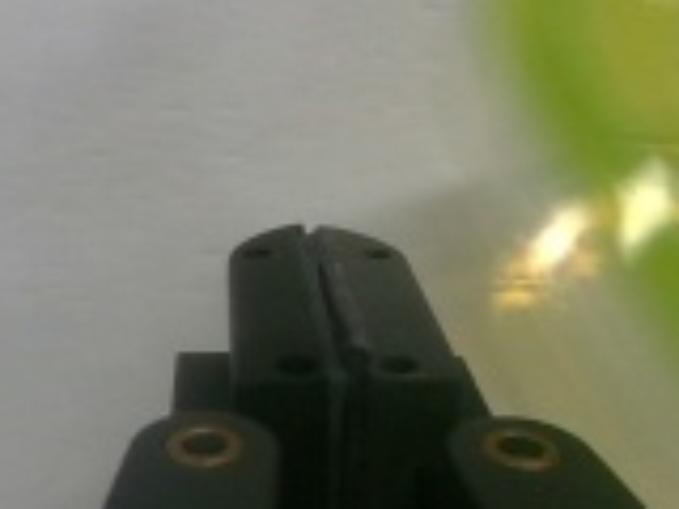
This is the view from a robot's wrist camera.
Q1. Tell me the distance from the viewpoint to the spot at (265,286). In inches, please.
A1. Depth: 4.0 inches.

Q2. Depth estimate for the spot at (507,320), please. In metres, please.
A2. 0.143 metres from the camera.

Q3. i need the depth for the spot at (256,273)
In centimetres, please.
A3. Maybe 10.5 centimetres.

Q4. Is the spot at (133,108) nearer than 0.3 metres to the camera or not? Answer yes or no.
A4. Yes

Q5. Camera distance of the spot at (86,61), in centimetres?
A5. Estimated at 14.8 centimetres.

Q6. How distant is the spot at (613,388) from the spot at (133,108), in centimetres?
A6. Around 8.6 centimetres.

